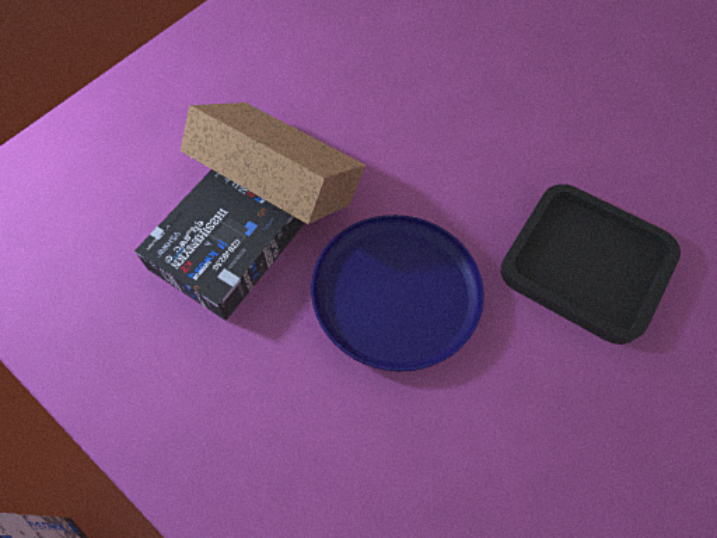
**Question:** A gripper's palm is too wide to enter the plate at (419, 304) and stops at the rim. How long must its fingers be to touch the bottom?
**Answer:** About 1.0 cm.

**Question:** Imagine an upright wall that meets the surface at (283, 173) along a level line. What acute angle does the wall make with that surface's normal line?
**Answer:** About 52 degrees.

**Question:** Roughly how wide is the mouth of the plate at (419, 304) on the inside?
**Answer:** About 12.8 cm.

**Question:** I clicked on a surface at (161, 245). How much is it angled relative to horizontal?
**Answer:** About 0 degrees.

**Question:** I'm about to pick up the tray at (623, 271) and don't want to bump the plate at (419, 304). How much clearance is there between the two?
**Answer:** About 2.2 cm.

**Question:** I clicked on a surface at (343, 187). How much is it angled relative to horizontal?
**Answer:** About 90 degrees.

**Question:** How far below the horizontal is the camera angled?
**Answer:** About 62 degrees.

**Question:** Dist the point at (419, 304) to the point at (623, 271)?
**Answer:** About 16.7 cm.

